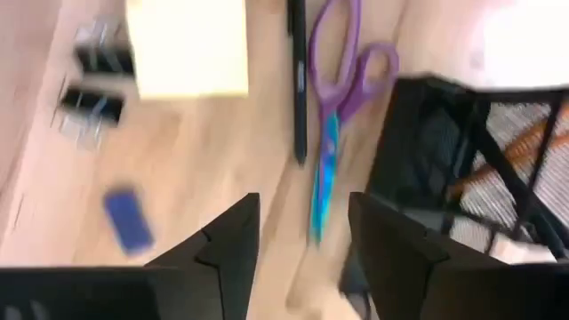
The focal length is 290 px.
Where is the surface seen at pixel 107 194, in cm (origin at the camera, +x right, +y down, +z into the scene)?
(-13.0, 2.5, 21.2)

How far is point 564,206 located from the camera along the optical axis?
0.337 m

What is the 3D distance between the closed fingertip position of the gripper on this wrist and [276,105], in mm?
135

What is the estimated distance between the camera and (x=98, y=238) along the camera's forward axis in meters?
0.217

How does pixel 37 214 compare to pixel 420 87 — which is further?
pixel 420 87

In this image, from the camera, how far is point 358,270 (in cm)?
27.8

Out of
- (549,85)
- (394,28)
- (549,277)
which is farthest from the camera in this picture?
(549,85)

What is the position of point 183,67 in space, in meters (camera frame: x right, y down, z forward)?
(-0.071, -0.066, 0.204)

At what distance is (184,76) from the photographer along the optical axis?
20.5 centimetres

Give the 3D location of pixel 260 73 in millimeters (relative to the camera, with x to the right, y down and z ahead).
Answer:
(-17, -66, 220)

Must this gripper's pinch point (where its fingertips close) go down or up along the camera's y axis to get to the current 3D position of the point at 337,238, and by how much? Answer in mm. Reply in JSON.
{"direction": "down", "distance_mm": 55}

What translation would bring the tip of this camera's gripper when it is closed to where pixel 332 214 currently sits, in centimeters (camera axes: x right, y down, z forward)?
(3.3, 3.1, 15.3)

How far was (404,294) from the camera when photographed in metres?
0.070

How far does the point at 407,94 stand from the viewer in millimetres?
246

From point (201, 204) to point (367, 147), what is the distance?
150mm

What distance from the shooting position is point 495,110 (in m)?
0.224

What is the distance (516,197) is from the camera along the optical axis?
0.202 meters

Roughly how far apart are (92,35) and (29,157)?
94 mm

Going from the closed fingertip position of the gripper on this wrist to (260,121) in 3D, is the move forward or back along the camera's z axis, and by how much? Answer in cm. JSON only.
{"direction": "forward", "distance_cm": 11.9}

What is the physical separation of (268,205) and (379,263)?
167 millimetres

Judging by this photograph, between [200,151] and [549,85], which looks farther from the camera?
[549,85]

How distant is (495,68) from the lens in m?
0.273

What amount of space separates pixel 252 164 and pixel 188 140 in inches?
2.06

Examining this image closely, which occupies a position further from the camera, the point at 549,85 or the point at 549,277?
the point at 549,85

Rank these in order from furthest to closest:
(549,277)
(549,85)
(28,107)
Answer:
(549,85) > (28,107) > (549,277)

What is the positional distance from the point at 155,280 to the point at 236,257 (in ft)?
0.118

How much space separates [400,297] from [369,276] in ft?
0.059
